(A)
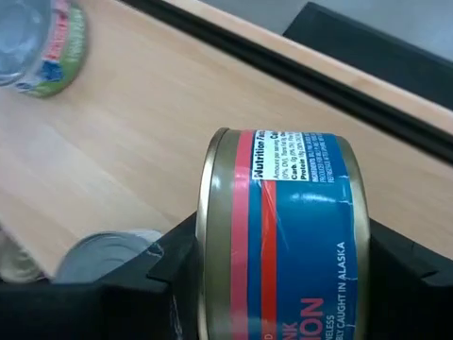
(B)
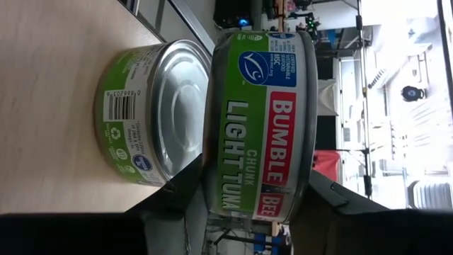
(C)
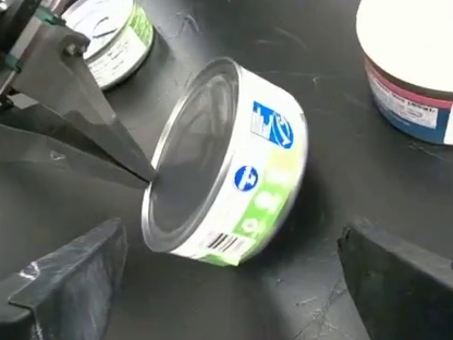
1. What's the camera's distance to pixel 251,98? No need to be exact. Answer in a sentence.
Its depth is about 13 centimeters.
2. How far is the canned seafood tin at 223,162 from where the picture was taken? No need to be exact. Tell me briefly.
12 centimeters or so.
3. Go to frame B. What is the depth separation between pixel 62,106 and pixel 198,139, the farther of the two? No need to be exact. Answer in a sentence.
Pixel 198,139 is 4 centimeters farther back.
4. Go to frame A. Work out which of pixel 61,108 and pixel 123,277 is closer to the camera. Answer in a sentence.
Pixel 123,277 sits closer.
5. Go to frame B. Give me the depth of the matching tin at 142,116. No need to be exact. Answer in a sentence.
That's 10 centimeters.
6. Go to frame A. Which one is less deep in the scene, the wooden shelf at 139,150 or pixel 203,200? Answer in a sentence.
The nearer one is pixel 203,200.
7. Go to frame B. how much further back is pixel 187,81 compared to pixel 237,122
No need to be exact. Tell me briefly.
5 centimeters farther.
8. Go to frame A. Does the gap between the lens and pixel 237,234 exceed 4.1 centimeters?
yes
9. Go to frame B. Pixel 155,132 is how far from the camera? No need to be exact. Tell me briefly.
10 centimeters, roughly.
